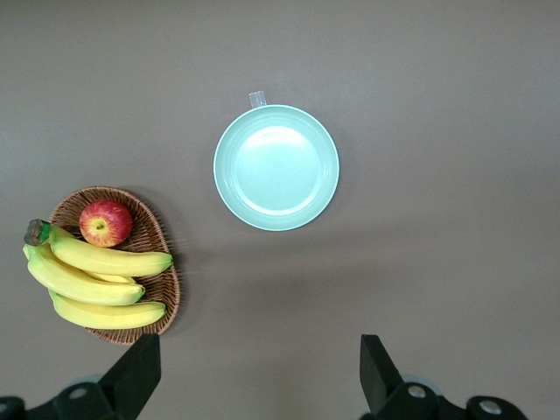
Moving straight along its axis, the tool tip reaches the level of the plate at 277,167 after 15.7 in.
